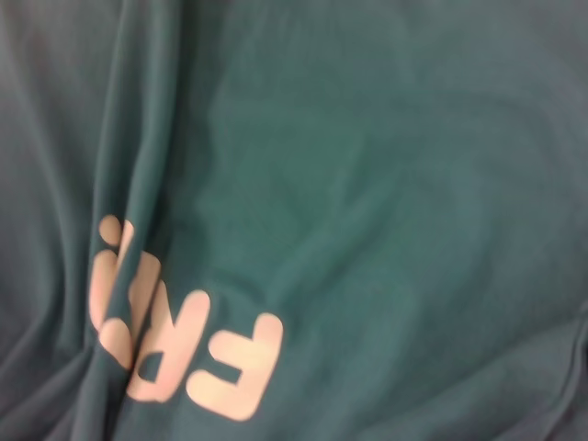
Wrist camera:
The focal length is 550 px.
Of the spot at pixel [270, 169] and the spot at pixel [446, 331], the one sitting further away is the spot at pixel [270, 169].
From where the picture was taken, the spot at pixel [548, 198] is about 22 centimetres away.
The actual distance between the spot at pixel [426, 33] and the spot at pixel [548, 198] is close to 9 centimetres.
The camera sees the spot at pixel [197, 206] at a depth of 26 centimetres.
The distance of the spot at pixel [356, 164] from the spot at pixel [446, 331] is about 8 centimetres.
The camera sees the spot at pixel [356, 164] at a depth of 25 centimetres.
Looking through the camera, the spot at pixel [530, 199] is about 23 centimetres away.
